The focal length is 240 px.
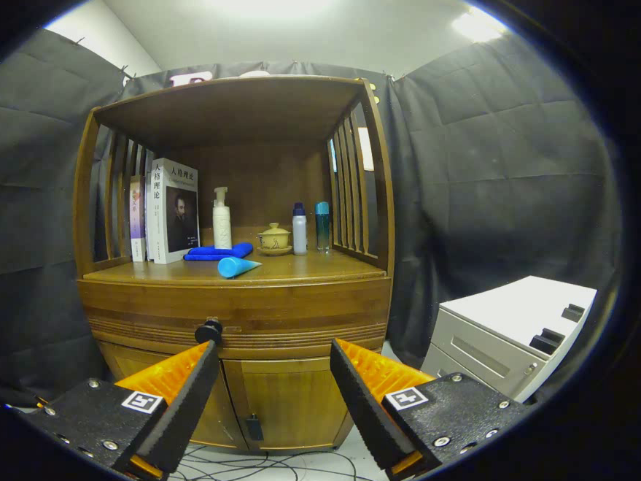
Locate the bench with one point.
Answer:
(308, 268)

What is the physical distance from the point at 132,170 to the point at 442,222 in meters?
1.263

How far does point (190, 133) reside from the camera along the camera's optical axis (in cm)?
49.6

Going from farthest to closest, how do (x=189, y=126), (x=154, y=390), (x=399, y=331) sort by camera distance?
(x=399, y=331) → (x=189, y=126) → (x=154, y=390)

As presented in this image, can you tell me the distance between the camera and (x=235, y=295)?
312mm

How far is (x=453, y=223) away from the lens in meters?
1.032

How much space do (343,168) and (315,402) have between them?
1.951 ft

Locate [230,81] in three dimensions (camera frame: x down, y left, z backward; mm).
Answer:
(-321, 136, -305)

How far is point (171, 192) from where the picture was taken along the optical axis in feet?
1.521

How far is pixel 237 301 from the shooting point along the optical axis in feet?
1.028

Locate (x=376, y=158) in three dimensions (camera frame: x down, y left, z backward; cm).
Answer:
(-14.6, -9.4, -35.3)

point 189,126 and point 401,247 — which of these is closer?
point 189,126

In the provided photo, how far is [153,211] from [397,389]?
0.543 meters

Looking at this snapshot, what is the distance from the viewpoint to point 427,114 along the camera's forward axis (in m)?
1.056

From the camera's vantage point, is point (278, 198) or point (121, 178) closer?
point (121, 178)

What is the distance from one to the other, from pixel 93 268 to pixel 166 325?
0.696 ft

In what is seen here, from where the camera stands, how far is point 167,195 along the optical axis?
1.463 ft

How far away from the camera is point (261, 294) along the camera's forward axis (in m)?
0.319

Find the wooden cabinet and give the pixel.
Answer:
[235,380]
